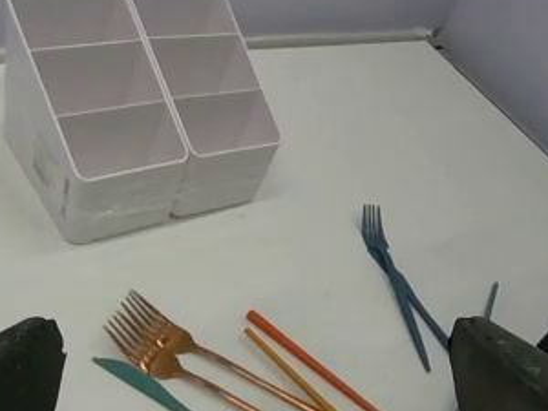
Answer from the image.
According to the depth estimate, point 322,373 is 21 inches from the camera.
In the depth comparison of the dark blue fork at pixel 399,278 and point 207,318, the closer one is point 207,318.
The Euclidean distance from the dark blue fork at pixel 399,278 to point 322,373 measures 6 inches.
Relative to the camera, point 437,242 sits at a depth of 28 inches.
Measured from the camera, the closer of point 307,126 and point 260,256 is point 260,256.
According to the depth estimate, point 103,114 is 21 inches from the camera.
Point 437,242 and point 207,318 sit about 11 inches from each other.
